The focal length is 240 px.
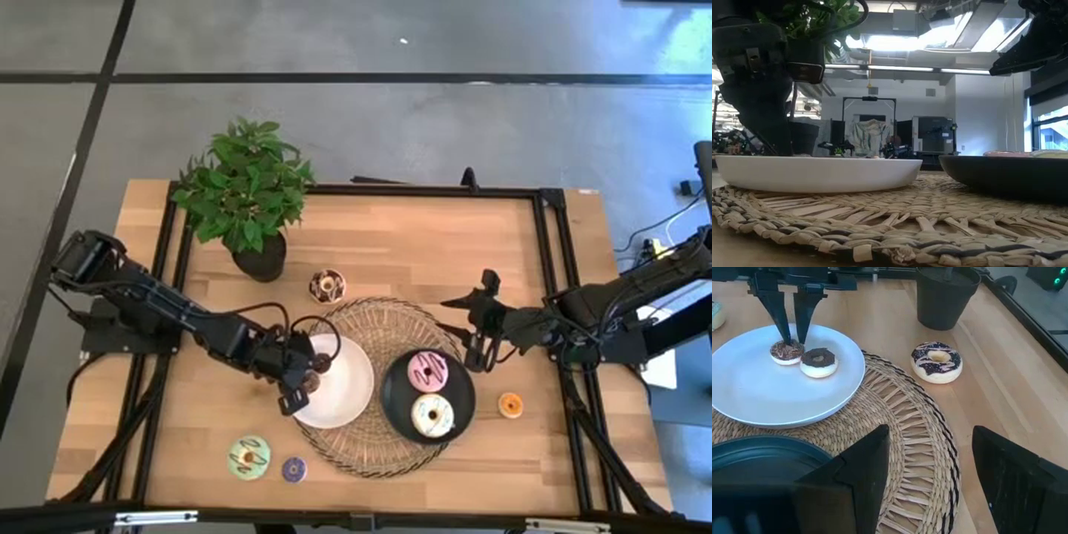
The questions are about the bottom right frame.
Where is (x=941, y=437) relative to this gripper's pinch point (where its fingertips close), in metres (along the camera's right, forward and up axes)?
(0.046, 0.197, -0.028)

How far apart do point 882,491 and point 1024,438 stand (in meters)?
0.297

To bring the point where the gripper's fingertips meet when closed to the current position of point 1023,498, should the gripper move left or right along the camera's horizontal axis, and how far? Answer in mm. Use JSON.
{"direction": "right", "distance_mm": 17}

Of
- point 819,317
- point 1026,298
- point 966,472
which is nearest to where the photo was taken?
point 966,472

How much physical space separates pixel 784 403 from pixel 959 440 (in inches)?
9.00

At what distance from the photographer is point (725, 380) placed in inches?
12.76

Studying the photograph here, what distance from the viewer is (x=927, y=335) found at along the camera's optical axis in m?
0.462

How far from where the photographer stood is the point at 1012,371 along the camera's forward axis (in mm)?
413

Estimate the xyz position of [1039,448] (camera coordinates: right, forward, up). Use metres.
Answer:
(0.203, 0.309, -0.066)

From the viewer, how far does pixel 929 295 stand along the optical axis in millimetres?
426

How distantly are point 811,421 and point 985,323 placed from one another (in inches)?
16.64

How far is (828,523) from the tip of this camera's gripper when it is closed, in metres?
0.069

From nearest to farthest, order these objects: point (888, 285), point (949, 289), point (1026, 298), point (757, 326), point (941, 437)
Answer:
point (941, 437), point (949, 289), point (757, 326), point (888, 285), point (1026, 298)

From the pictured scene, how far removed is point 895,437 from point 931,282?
0.903ft

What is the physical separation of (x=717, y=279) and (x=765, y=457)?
7.73 inches

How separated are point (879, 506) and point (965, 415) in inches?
10.81

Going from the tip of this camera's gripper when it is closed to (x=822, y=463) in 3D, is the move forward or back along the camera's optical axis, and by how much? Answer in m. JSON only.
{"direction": "forward", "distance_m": 0.140}

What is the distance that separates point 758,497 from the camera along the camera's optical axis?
1.45 inches

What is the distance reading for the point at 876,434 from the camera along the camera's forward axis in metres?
0.094

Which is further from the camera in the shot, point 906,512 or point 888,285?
point 888,285

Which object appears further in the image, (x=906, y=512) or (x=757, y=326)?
(x=757, y=326)

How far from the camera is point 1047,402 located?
36.9 cm

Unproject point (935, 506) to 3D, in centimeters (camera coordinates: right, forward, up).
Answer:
(4.8, 24.7, -11.1)

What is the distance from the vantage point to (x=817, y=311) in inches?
19.09

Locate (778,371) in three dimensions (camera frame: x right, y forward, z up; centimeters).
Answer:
(-15.6, 35.4, 4.1)

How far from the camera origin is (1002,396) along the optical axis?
14.51 inches

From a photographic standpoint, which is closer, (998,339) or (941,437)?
(941,437)
